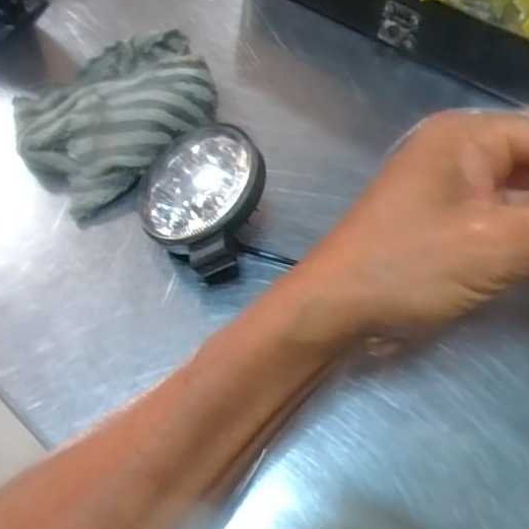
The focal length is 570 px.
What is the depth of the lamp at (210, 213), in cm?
33.5
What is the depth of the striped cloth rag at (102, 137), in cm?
38.4
